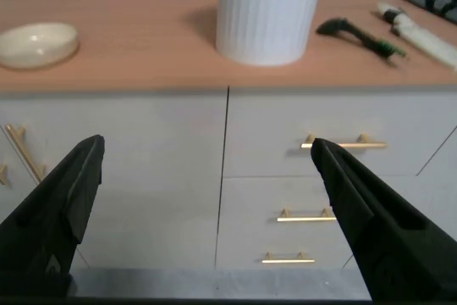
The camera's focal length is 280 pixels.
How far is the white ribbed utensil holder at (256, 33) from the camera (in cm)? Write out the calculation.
Actual size ≈ 12.7 cm
Endpoints: (217, 33), (308, 33)
Apparent size = 308 - 217 = 91 px
Distance = focal length · actual size / apparent size = 280 · 12.7 / 91 = 39.1 cm
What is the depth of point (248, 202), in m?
0.61
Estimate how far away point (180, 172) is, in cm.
54.0
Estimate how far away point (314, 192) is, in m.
0.59
